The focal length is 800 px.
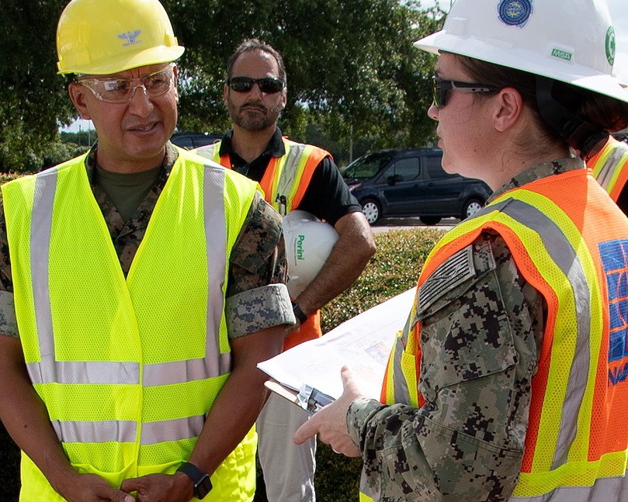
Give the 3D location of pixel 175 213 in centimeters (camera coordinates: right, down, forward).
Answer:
(-41, -11, 235)

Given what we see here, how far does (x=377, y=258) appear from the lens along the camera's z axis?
499 centimetres

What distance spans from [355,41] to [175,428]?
18074 millimetres

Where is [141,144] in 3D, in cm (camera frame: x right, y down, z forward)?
(-53, -33, 244)

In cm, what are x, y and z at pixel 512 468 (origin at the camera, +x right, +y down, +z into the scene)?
(38, 42, 152)

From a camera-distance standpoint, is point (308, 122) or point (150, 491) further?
point (308, 122)

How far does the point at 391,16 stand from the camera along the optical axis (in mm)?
20232

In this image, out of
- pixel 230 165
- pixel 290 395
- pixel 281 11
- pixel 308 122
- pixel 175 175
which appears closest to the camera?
pixel 290 395

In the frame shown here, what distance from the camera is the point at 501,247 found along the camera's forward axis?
155cm

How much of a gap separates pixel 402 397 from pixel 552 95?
721mm

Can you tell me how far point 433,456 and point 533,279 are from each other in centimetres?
39

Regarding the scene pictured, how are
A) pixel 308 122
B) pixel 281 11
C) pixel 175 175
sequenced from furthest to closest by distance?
1. pixel 308 122
2. pixel 281 11
3. pixel 175 175

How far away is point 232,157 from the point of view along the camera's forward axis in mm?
3957

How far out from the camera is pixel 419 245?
5153 millimetres

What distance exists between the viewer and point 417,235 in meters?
5.48

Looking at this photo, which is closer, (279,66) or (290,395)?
(290,395)

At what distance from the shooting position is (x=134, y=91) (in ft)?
8.02

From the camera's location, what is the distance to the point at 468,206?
20313 mm

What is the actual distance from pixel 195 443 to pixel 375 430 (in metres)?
0.82

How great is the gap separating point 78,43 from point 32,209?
51 cm

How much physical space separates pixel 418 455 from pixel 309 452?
2294mm

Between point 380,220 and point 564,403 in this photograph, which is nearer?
point 564,403

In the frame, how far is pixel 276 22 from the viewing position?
736 inches
